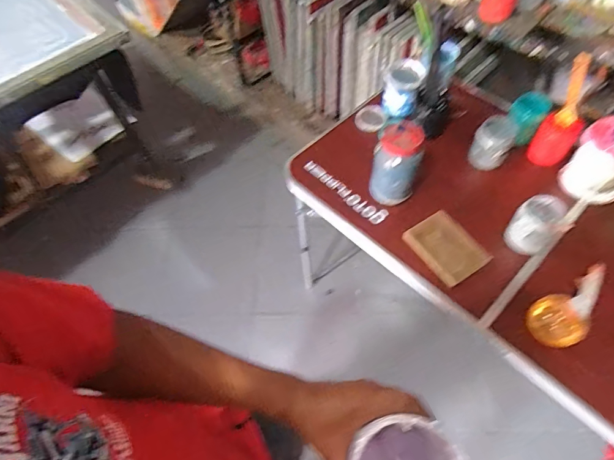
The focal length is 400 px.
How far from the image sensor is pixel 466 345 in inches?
56.81

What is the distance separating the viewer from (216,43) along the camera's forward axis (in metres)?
2.188

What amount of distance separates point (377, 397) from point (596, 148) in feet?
2.612

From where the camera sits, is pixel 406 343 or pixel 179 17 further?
pixel 179 17

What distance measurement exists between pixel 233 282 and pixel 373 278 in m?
0.568

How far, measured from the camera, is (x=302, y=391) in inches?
15.77

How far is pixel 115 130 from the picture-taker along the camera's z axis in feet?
5.463

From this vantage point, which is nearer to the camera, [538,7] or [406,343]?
[538,7]

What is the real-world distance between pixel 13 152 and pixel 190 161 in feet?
2.254

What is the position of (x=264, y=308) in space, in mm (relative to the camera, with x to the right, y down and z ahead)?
(-166, 308, 1569)

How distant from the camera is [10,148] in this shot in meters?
1.570

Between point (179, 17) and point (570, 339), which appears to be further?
point (179, 17)

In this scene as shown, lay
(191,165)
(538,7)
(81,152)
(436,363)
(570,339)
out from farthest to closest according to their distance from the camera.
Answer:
(191,165), (81,152), (436,363), (538,7), (570,339)

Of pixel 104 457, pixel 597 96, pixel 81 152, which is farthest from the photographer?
pixel 81 152

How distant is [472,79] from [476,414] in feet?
3.743

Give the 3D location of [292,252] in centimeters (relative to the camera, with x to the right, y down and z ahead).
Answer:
(-6.1, 9.3, 165.7)

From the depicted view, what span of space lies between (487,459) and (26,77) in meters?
1.719

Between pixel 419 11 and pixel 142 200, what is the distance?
1.413m

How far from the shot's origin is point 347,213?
0.958 m

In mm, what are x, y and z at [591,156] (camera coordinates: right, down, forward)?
(608, -158, 865)

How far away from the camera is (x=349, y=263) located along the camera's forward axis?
1576 millimetres

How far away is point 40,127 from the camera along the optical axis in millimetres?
1674

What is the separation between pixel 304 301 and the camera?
157.5 centimetres
